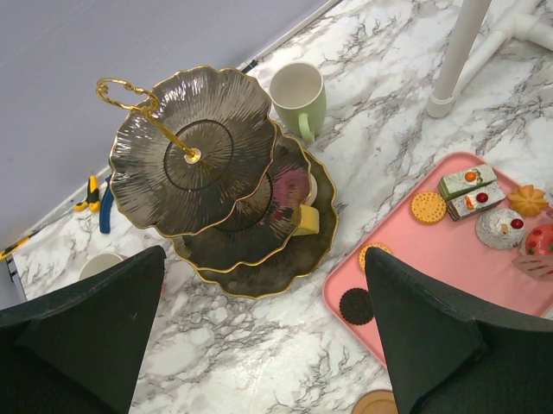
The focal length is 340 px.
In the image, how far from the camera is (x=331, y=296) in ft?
1.58

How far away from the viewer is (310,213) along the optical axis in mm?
482

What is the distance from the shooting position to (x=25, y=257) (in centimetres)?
63.4

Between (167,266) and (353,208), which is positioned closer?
(353,208)

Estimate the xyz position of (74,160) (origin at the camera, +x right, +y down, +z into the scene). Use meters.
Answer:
(-0.374, -0.092, 0.613)

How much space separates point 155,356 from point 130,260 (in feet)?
1.53

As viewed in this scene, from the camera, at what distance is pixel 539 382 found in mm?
55

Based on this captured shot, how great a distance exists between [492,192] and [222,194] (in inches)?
14.22

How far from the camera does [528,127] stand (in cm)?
49.4

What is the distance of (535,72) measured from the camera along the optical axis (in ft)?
1.69

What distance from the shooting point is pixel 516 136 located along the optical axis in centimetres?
49.3

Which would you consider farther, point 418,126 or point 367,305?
point 418,126

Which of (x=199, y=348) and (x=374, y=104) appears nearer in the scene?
(x=199, y=348)

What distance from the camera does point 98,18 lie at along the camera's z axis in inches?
18.30

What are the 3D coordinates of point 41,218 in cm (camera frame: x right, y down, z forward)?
(-46.9, 1.5, 66.2)

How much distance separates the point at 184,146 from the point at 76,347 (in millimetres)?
250

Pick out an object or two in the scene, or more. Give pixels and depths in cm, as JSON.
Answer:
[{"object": "dark three-tier stand", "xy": [216, 147], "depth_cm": 31.9}, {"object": "pink mug", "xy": [99, 263], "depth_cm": 48.5}]

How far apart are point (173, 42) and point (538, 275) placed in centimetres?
63.5
